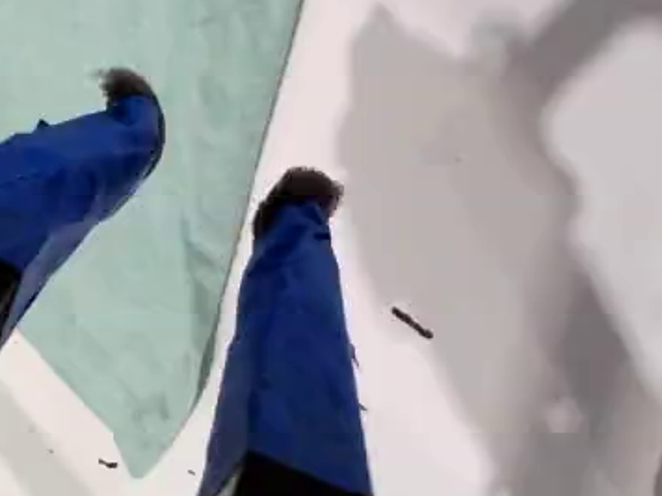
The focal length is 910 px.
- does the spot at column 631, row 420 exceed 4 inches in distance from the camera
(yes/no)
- yes
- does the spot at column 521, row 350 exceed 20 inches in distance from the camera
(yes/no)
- no
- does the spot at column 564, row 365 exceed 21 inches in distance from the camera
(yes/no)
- no
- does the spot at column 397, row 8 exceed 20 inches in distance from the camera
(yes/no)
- no
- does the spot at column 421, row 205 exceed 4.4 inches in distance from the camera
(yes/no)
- yes
